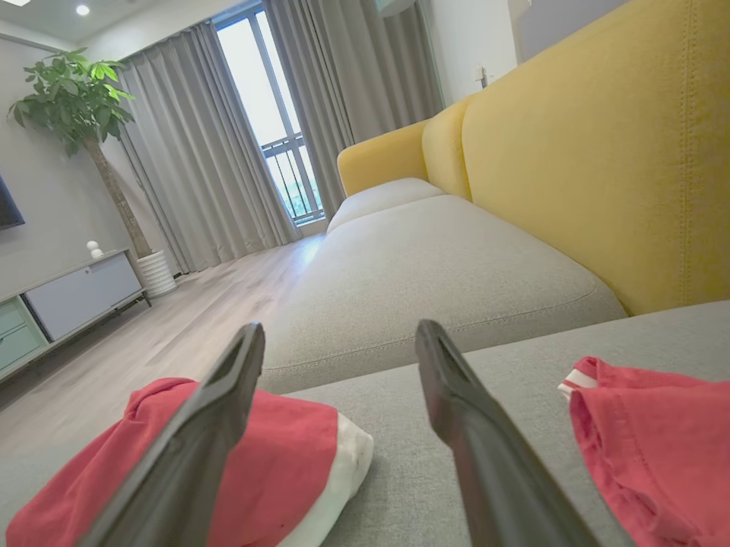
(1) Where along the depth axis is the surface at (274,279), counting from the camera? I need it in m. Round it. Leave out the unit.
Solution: 2.5
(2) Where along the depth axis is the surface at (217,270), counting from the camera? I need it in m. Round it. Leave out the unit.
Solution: 3.5
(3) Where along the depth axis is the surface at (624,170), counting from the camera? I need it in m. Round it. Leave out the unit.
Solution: 0.5
